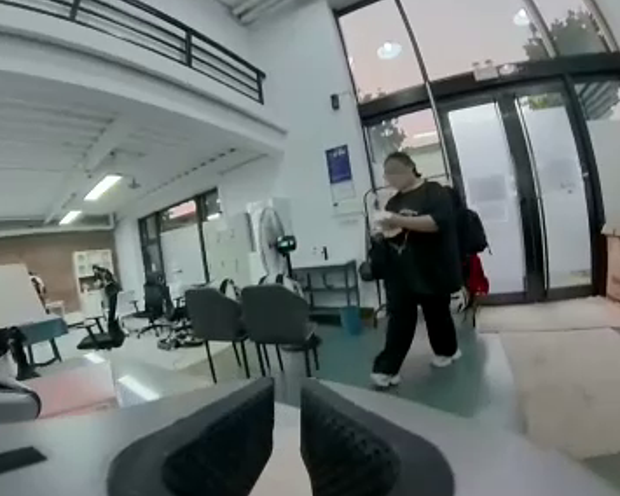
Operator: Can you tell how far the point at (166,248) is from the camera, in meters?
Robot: Looks like 5.15 m.
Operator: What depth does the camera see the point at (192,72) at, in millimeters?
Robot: The depth is 2085 mm.
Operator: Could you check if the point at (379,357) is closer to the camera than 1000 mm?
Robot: No.
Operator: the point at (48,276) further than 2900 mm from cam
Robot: Yes.
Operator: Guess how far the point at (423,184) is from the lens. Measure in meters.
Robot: It's roughly 1.66 m from the lens.
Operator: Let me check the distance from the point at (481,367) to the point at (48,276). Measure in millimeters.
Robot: Somewhere around 6786 mm.
